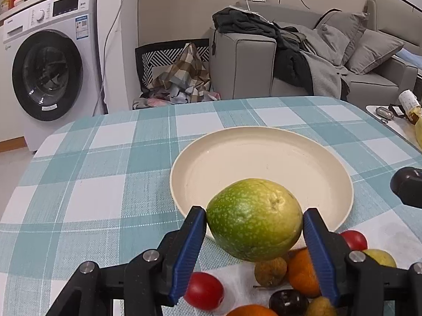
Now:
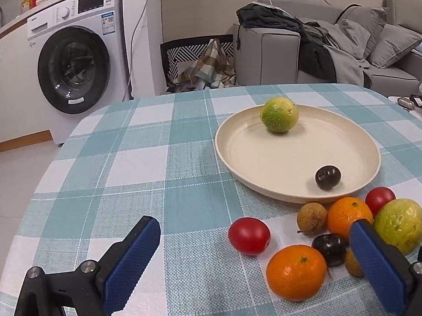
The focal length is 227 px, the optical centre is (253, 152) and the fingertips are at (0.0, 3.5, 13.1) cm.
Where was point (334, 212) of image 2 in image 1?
[294, 266]
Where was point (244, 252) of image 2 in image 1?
[198, 307]
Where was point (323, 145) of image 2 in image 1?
[290, 176]
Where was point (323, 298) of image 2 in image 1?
out of view
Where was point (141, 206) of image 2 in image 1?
[96, 247]
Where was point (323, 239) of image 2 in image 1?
[281, 297]
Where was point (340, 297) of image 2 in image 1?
out of view
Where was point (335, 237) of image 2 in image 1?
[293, 295]
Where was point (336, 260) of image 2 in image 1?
out of view
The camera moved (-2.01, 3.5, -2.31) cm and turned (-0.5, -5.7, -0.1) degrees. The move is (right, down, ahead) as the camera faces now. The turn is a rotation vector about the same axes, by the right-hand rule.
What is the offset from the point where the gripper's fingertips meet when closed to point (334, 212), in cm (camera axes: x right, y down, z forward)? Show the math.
Match in image 1: (294, 266)
Lens distortion: too large to triangulate
Estimated depth ≈ 17.0 cm
Right of the camera ≈ 6.5 cm
Down from the camera ≈ 4.8 cm
From the fingertips = (right, down, depth) − fingertips = (6.5, 4.8, 17.0) − (0.0, 3.5, 13.1) = (6.5, 1.3, 3.9) cm
Would the fingertips close on that exact spot? no
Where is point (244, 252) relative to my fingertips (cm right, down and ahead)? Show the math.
Match in image 1: (198, 307)
Lens distortion: too large to triangulate
Estimated depth ≈ 15.5 cm
Right of the camera ≈ -0.7 cm
Down from the camera ≈ 7.4 cm
From the fingertips = (right, down, depth) − fingertips = (-0.7, 7.4, 15.5) − (0.0, 3.5, 13.1) = (-0.7, 3.9, 2.4) cm
Would the fingertips close on that exact spot? no
